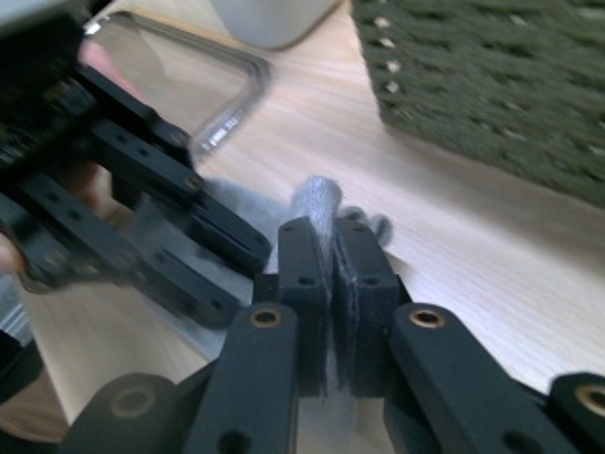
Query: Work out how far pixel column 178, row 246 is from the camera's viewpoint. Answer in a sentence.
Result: The distance between the camera and pixel column 178, row 246 comes out to 19.3 cm.
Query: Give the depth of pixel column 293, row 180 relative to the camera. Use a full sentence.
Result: Pixel column 293, row 180 lies at roughly 20.7 cm from the camera.
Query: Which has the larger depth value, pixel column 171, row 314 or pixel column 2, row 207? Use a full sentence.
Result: Of pixel column 171, row 314 and pixel column 2, row 207, the one with the larger depth is pixel column 171, row 314.
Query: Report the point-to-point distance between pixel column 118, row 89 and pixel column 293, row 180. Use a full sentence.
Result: Pixel column 118, row 89 and pixel column 293, row 180 sit about 9.0 cm from each other.
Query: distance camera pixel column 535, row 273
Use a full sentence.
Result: Seen from the camera, pixel column 535, row 273 lies at a depth of 14.3 cm.
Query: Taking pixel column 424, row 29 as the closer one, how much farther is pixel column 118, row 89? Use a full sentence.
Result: Along the optical axis, pixel column 118, row 89 is offset behind pixel column 424, row 29 by 3.3 cm.
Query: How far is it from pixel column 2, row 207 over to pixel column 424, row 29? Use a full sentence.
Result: The distance of pixel column 2, row 207 from pixel column 424, row 29 is about 15.4 cm.
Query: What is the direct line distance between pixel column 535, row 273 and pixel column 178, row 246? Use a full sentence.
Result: Pixel column 535, row 273 and pixel column 178, row 246 sit about 14.8 cm from each other.
